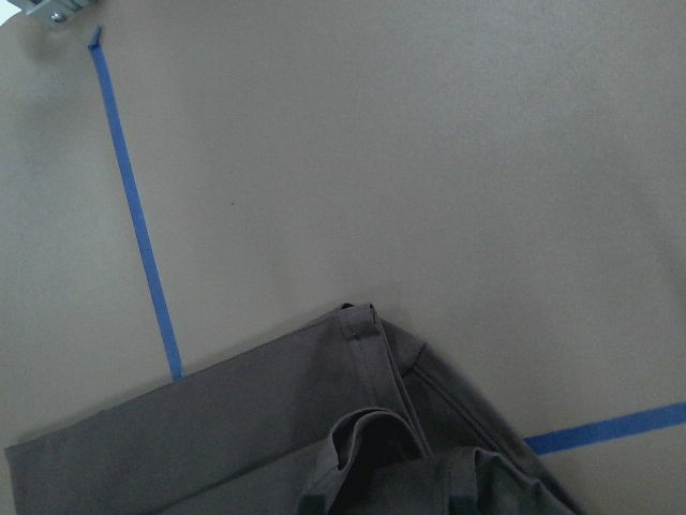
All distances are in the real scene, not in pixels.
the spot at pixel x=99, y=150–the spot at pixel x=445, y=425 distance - 12 inches
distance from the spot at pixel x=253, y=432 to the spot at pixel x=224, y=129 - 8 inches
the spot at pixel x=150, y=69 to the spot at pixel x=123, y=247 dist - 5 inches
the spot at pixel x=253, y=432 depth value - 12 inches
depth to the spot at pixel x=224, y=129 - 13 inches
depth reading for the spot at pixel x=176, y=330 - 13 inches
